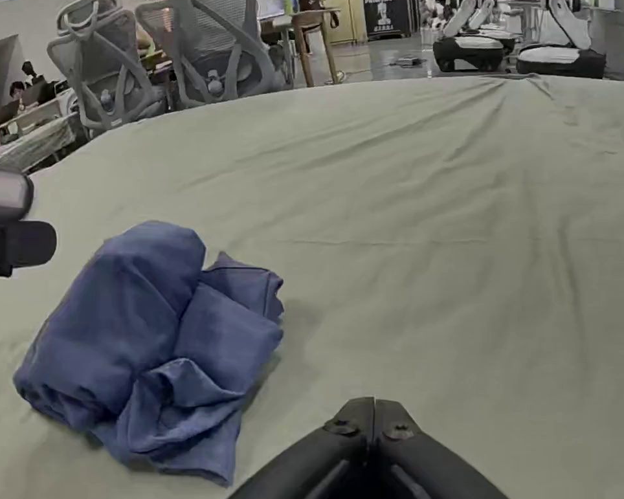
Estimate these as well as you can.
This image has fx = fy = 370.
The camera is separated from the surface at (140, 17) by 113.3 cm.
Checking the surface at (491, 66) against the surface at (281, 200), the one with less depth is the surface at (281, 200).
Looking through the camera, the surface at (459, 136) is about 51.8 cm away.
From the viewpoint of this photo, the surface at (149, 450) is 19.6 cm away.
